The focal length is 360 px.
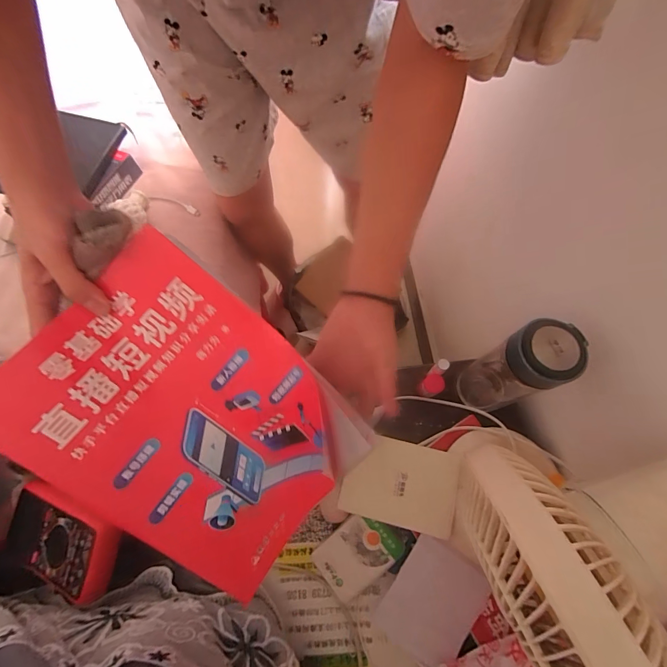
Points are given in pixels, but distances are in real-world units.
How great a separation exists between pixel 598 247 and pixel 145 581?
706 millimetres

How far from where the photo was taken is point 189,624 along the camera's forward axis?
34.8cm

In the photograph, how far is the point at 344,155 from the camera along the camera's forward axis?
592 millimetres

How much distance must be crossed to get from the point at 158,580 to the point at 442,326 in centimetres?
59.2

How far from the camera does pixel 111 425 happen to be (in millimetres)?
304

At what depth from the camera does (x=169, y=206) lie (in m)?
0.657

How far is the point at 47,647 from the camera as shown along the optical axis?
312 mm

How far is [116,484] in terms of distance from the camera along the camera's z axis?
302 millimetres

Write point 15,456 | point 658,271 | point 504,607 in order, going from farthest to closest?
point 658,271 > point 15,456 > point 504,607

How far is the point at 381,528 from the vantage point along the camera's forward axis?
0.460 meters

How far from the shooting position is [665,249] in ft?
1.223

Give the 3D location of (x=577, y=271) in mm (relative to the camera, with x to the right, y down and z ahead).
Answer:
(332, -84, 489)

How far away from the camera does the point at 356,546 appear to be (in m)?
0.460

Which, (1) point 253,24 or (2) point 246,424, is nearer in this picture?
(2) point 246,424

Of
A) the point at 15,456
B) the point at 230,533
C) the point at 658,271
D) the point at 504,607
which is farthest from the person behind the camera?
the point at 658,271

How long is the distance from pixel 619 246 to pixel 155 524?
576 mm

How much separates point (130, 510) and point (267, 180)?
0.570 metres

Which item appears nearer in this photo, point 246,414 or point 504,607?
point 504,607

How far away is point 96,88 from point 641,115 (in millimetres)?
937

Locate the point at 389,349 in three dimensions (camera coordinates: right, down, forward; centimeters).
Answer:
(5.4, 1.5, 34.7)

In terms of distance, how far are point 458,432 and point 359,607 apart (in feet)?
0.855

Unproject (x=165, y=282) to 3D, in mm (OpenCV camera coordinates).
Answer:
(-148, -45, 317)

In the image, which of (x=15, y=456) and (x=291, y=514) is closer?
(x=15, y=456)
